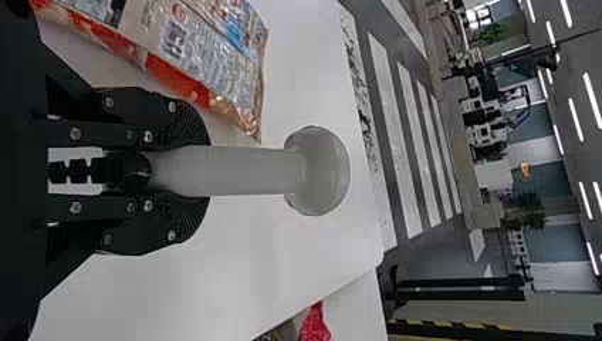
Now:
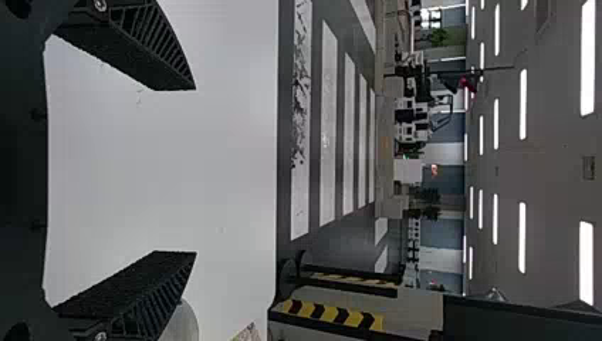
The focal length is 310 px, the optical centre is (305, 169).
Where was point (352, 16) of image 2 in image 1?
[397, 27]
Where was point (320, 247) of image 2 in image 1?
[414, 263]
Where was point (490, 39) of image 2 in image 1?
[557, 13]
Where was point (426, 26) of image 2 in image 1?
[475, 26]
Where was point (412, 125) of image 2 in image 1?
[486, 126]
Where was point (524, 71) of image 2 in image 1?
out of view
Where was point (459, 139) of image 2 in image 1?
[547, 133]
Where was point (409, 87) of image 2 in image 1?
[472, 87]
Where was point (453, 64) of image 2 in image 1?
[517, 55]
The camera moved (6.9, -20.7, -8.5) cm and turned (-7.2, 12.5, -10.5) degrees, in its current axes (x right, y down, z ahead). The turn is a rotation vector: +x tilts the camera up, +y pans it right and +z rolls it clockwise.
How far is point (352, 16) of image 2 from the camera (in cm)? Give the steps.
Same point in image 1: (397, 27)
Lens distortion: small
Without the rotation = (397, 27) rotated by (7.2, -12.5, 10.5) degrees = (358, -1)
Parallax in y = -1 - 16 = -17 px
Pixels from centre = -1 - 169 = -170 px
Depth = (focal length · move down - pixels from centre · move ahead) / parallax = (310 · (-20.7) - (-170) · (-8.5)) / (-17) = (-6417 - 1445) / (-17) = -7862 / (-17) = 462.5 cm
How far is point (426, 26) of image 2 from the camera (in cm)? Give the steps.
Same point in image 1: (475, 26)
Lens distortion: small
Without the rotation = (475, 26) rotated by (7.2, -12.5, 10.5) degrees = (427, 20)
Parallax in y = 20 - 26 = -6 px, too small to triangulate
Depth by eye ≈ 1263.1 cm
